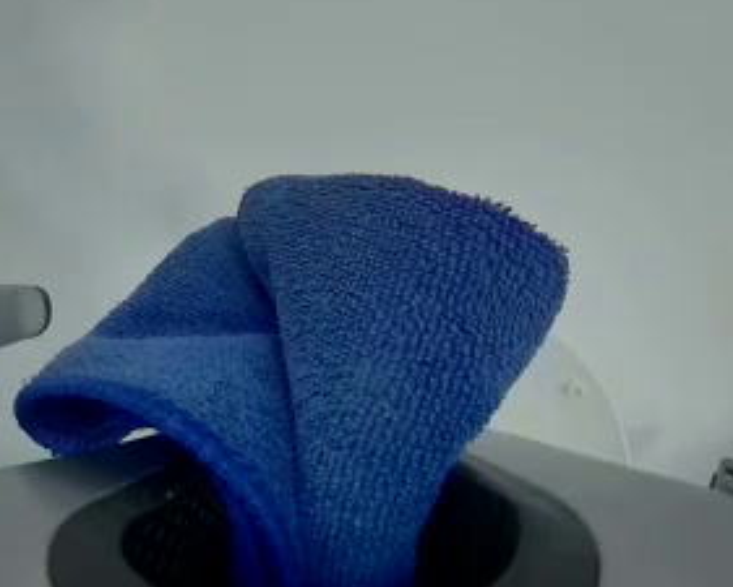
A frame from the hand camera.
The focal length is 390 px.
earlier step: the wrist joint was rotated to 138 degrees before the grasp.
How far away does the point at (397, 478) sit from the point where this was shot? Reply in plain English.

The distance from the camera to the point at (397, 478) comes out to 75mm.

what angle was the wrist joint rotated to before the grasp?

138 degrees

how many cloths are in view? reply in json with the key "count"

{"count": 1}

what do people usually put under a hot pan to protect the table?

a trivet

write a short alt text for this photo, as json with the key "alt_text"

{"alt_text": "a fuzzy blue cloth held at a grey robot gripper, with a plain pale surface behind it"}

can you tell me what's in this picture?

a folded blue cloth sits in front of a dark opening in a grey gripper, against a pale, blurry background.

